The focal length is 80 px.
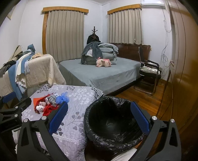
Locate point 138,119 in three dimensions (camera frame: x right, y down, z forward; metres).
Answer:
(0.053, 0.052, 0.084)

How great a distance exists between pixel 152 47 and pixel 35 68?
266.4 cm

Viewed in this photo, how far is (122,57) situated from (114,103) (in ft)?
8.160

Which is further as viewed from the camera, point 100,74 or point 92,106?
point 100,74

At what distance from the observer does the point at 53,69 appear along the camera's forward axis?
70.9cm

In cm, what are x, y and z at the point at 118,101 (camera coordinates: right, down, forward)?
(12.1, 12.7, 45.6)

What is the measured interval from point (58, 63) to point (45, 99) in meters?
2.458

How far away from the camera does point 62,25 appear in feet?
6.159

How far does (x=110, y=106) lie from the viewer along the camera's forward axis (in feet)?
1.527

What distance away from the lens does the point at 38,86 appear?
26.35 inches

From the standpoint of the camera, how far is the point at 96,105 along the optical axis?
422mm

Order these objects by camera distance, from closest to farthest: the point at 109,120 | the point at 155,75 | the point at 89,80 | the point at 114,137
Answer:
the point at 114,137 < the point at 109,120 < the point at 89,80 < the point at 155,75

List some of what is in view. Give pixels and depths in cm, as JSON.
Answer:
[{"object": "black liner", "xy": [114, 122], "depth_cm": 47.2}]

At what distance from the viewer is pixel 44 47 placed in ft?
6.123

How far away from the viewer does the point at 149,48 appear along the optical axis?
5.782 ft

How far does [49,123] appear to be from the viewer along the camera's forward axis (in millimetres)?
61

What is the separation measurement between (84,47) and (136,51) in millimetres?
1976

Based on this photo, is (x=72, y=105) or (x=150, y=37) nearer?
(x=72, y=105)
